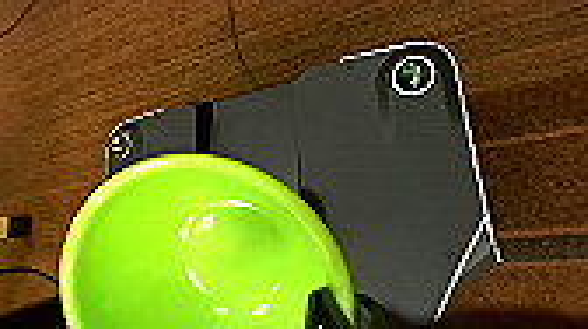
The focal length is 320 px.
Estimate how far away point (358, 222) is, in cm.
42.0
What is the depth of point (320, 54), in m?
0.643
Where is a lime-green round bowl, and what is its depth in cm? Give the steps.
Pixel: (201, 250)
Endpoints: (68, 241), (330, 241)
Apparent size = 330 - 68 = 262 px
Physical size ≈ 11.9 cm
Depth = focal length * physical size / apparent size = 320 * 11.9 / 262 = 14.5 cm
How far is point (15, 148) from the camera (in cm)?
113.8
